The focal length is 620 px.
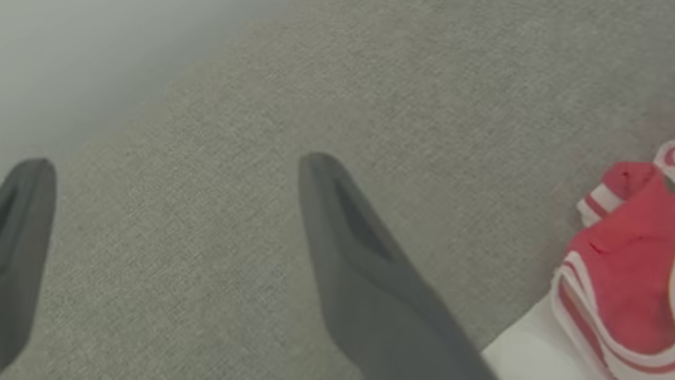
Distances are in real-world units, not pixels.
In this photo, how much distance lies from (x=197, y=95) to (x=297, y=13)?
0.087m

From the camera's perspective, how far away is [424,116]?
0.318 meters

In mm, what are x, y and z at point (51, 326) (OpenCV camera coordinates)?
(-134, 65, 275)

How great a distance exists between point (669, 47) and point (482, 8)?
0.090 meters

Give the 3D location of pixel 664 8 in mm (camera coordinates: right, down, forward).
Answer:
(162, -92, 341)

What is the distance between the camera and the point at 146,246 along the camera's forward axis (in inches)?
11.55

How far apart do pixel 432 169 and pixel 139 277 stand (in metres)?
0.145

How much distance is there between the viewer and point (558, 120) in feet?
1.009

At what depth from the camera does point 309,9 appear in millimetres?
391

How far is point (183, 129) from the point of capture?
339 mm

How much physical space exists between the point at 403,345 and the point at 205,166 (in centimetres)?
25.8

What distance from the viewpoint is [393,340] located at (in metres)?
0.076

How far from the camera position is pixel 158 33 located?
53.4cm

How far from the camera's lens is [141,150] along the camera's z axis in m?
0.335

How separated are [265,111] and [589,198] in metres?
0.158

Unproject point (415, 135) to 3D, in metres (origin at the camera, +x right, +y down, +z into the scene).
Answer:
(0.036, -0.027, 0.312)

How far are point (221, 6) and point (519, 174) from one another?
372 mm

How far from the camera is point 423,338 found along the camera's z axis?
74 mm
